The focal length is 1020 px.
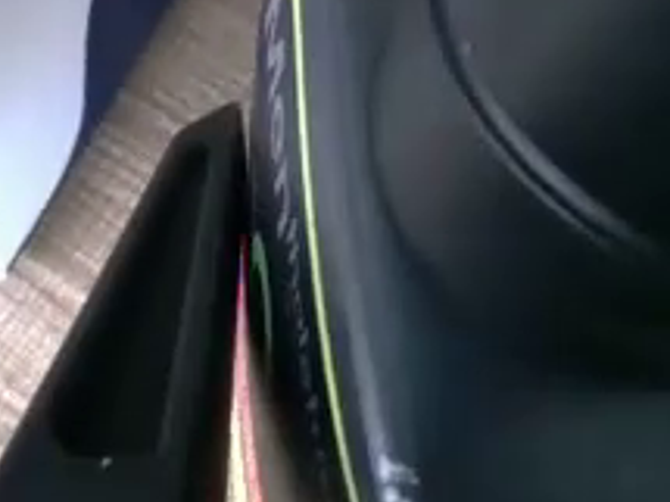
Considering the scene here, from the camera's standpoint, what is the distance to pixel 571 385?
0.232ft

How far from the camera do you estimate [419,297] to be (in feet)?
0.236

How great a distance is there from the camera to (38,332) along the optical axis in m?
0.165

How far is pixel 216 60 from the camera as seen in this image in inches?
6.93

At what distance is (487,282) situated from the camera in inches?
2.67

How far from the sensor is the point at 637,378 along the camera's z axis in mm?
70
